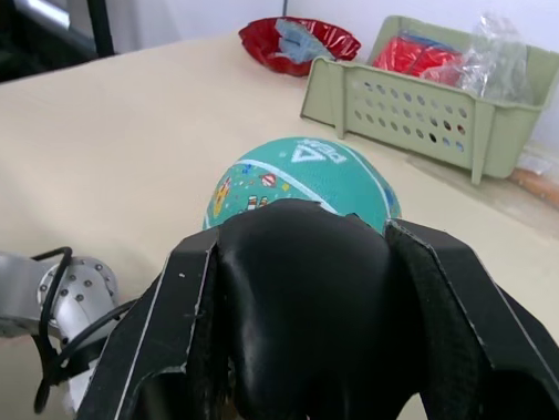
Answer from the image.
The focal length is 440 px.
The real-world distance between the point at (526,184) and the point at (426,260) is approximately 59 cm.
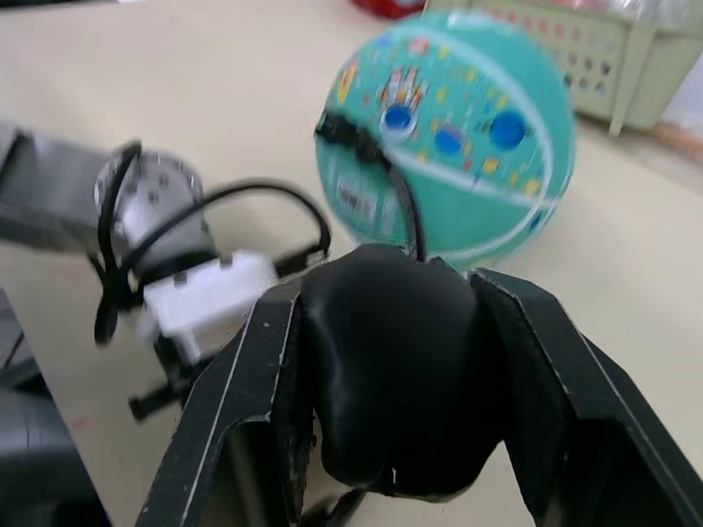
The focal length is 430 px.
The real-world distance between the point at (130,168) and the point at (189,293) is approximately 10 cm.
